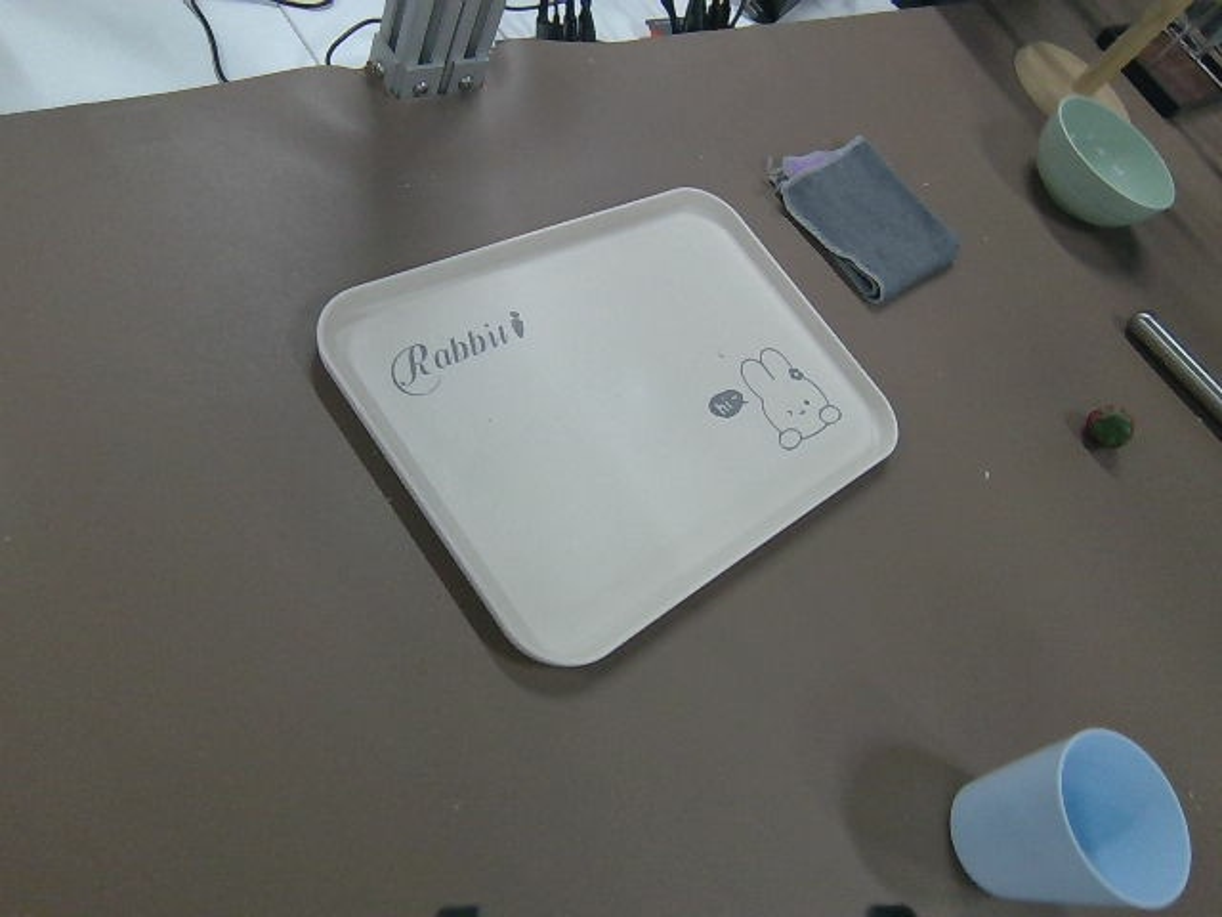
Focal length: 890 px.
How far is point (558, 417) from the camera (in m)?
0.473
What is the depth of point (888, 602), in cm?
50.7
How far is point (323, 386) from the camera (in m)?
0.427
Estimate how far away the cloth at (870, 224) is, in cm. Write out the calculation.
Actual size ≈ 12.9 cm
Opposite edges: (805, 154), (922, 280)
Size in the image = √((922 - 805)² + (280 - 154)²) = 172 px
Depth = focal length · actual size / size in the image = 890 · 12.9 / 172 = 66.8 cm
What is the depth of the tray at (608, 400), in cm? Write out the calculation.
Actual size ≈ 22.1 cm
Opposite edges: (502, 242), (729, 564)
Size in the image = √((729 - 502)² + (564 - 242)²) = 394 px
Depth = focal length · actual size / size in the image = 890 · 22.1 / 394 = 49.9 cm
